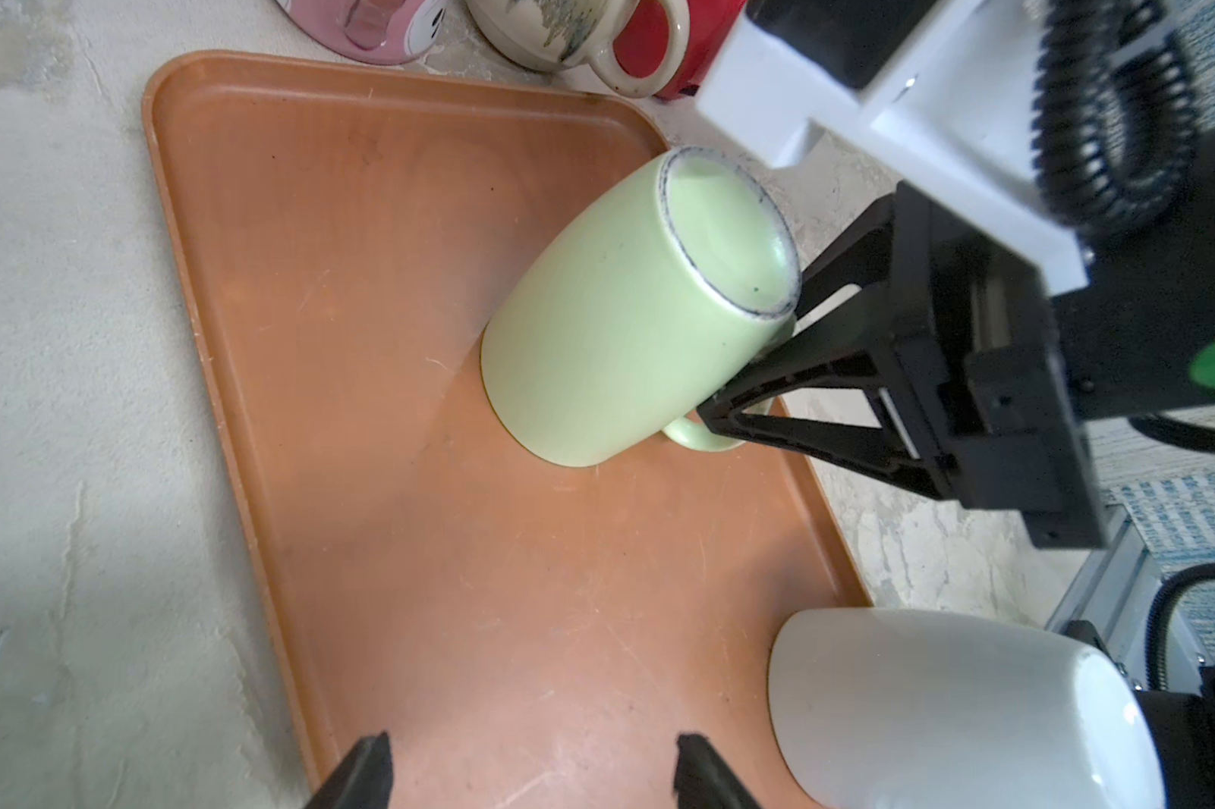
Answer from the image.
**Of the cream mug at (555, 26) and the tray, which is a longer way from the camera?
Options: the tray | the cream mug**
the cream mug

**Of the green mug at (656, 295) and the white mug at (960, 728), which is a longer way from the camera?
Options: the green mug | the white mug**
the white mug

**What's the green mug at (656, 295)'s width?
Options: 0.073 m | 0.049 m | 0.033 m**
0.073 m

